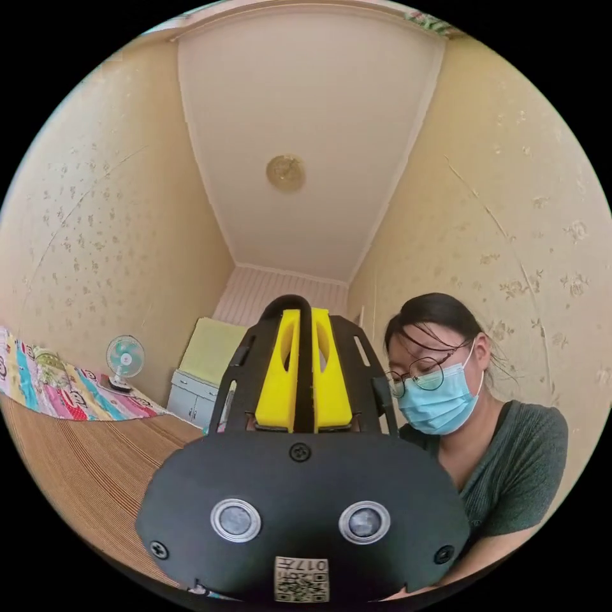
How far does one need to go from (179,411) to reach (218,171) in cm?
332.6

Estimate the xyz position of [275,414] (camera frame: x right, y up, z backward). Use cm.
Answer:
(-1.3, -3.9, -6.2)

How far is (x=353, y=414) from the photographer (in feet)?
0.21

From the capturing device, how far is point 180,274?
210.8 centimetres

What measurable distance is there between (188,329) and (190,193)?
204.7 centimetres

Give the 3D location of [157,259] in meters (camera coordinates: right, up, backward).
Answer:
(-1.804, 0.648, -1.631)

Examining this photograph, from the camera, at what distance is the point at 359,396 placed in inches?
2.71

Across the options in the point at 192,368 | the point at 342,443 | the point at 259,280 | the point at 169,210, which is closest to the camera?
the point at 342,443

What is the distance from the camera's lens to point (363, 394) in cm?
7.0

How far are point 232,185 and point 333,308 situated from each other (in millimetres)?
2570

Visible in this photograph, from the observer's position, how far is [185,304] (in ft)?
7.71

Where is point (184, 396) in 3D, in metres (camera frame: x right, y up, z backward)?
(-1.738, -1.164, -2.009)

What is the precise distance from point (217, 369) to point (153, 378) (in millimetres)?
973

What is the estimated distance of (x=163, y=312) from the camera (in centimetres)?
192.2

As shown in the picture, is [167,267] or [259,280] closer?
[167,267]

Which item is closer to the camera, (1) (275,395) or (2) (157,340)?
(1) (275,395)

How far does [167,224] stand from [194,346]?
178.4cm

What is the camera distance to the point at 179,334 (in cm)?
231.8

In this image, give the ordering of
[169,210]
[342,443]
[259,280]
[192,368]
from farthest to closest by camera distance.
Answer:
1. [259,280]
2. [192,368]
3. [169,210]
4. [342,443]

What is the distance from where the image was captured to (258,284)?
331.8cm

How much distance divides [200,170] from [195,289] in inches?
70.76

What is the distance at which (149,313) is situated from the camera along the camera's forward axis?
1.68 m

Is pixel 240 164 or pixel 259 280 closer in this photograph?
pixel 240 164
